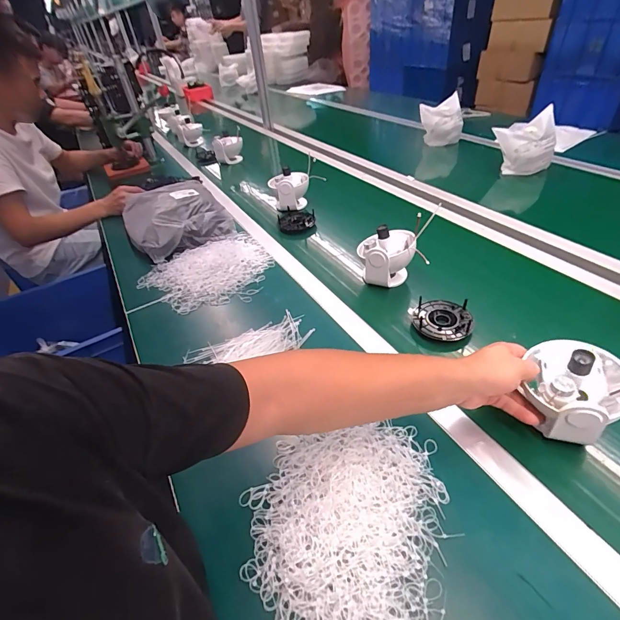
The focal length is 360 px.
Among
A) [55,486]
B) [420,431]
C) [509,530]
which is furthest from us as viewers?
[420,431]

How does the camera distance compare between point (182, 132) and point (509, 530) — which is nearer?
point (509, 530)

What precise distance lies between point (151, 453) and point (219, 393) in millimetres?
72

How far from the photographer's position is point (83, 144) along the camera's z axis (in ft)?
5.909

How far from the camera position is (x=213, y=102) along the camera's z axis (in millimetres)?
2161

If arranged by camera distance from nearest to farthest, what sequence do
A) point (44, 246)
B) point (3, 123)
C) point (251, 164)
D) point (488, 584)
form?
point (488, 584) < point (3, 123) < point (44, 246) < point (251, 164)

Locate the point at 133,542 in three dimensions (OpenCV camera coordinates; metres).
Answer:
(-0.116, 0.153, 0.240)

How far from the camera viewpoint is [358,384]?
0.396 metres

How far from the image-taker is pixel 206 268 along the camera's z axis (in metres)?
0.818

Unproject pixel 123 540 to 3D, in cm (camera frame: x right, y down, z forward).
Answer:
(-12.0, 14.8, 23.3)

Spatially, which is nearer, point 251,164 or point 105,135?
point 105,135

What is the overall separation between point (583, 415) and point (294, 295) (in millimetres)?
494

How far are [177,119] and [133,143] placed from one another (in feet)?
1.583

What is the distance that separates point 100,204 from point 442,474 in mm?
1120

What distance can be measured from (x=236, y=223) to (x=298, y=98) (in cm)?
176.7

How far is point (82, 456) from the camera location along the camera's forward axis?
0.735ft

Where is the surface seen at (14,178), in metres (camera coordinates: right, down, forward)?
(-0.830, -0.369, 1.020)

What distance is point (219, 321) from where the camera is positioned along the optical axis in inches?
28.02

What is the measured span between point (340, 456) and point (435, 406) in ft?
0.424

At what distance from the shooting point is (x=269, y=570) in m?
0.384

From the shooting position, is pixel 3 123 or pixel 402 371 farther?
pixel 3 123

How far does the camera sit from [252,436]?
0.374 meters

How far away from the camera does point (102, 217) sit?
110.3 centimetres
